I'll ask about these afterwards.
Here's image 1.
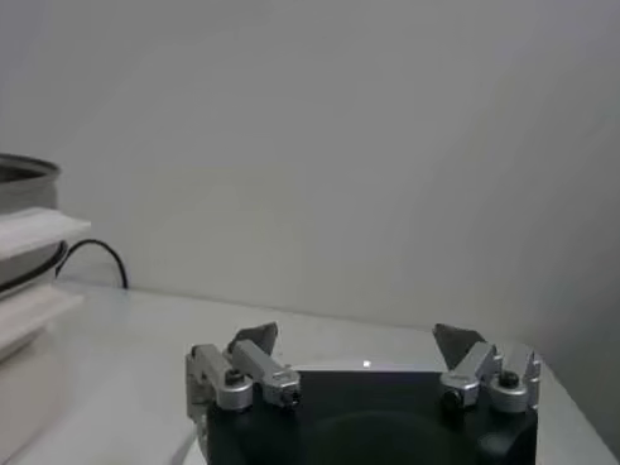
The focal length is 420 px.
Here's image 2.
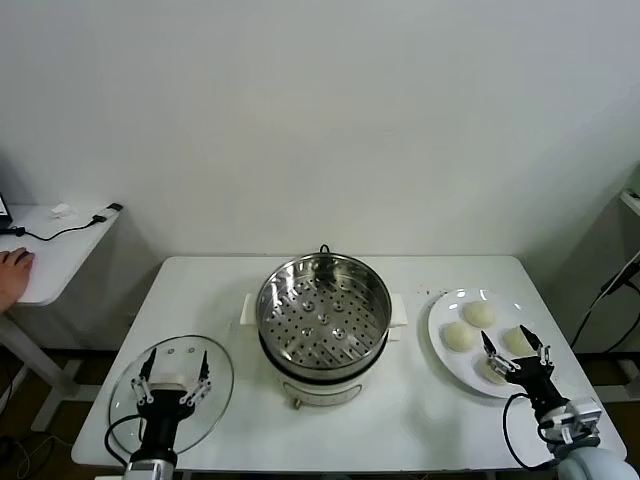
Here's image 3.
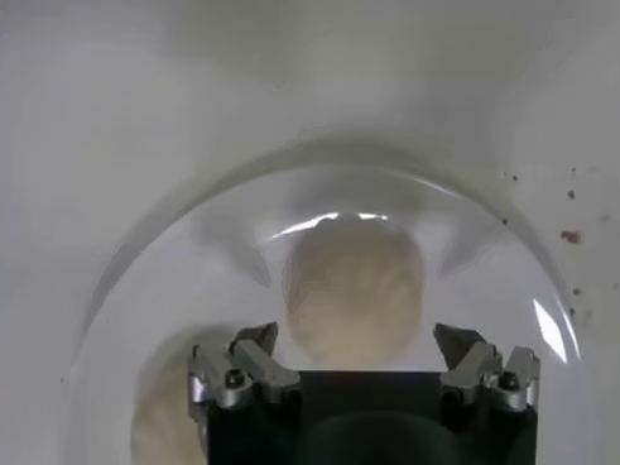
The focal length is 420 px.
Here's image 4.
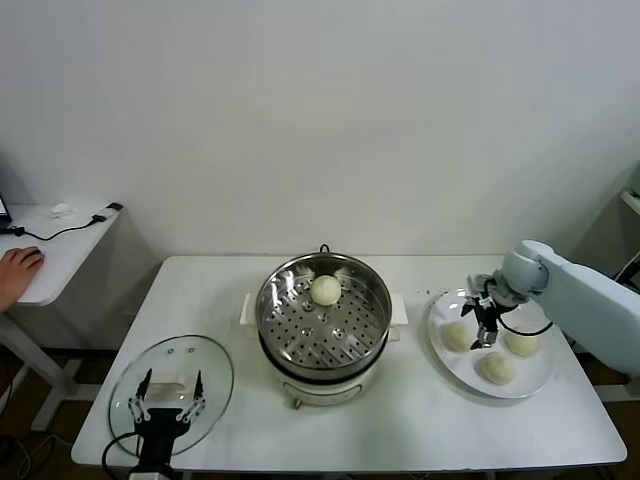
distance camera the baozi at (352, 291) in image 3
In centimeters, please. 26.0 cm
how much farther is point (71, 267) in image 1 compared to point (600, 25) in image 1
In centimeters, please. 19.9 cm
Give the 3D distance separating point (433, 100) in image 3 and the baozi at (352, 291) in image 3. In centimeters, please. 13.8 cm
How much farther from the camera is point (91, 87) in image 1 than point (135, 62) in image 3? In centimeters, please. 37.8 cm
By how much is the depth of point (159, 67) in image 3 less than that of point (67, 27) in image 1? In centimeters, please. 36.4 cm
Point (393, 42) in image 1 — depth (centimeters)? 51.7 cm
